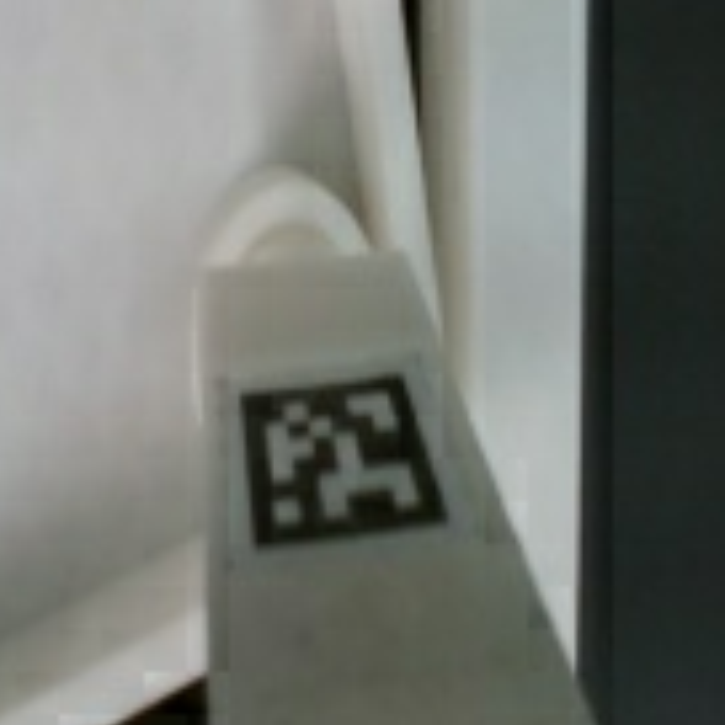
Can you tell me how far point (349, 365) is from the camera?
0.09m

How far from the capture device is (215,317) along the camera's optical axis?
0.09 m

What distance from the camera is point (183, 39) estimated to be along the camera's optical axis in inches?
6.05

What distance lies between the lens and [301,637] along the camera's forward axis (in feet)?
0.22

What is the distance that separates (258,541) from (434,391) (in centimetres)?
2.3

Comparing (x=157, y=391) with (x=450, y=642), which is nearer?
(x=450, y=642)

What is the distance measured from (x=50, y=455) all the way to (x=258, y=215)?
0.158 ft

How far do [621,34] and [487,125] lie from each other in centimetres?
4.8

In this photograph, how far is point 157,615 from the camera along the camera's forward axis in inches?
5.69

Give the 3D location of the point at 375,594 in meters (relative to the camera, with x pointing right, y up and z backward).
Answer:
(0.001, -0.011, -0.070)

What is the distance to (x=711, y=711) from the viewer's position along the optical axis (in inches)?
7.78

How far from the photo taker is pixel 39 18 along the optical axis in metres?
0.15

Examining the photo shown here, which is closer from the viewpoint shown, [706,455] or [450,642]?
[450,642]

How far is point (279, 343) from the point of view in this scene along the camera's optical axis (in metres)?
0.09

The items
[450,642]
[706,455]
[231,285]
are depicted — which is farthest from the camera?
[706,455]

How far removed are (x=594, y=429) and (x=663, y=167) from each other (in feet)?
0.11

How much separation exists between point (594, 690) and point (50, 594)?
117 millimetres

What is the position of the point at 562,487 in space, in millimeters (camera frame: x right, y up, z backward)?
(36, -13, -152)

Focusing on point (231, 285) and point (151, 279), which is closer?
point (231, 285)

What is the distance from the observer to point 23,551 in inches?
6.15

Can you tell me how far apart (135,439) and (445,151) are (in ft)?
0.22

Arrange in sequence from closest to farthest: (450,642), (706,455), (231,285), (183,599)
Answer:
(450,642) < (231,285) < (183,599) < (706,455)

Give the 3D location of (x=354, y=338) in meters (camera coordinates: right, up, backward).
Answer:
(-0.001, 0.002, -0.094)
